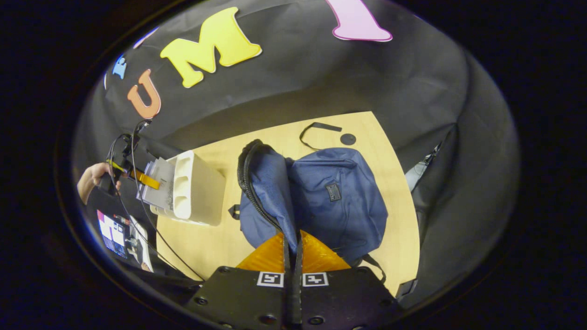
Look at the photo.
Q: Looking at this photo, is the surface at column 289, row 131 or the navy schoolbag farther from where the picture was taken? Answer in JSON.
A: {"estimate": "surface at column 289, row 131"}
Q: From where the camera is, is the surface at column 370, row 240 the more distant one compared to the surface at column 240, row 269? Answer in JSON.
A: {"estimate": true}
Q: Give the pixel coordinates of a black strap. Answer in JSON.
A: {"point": [329, 127]}
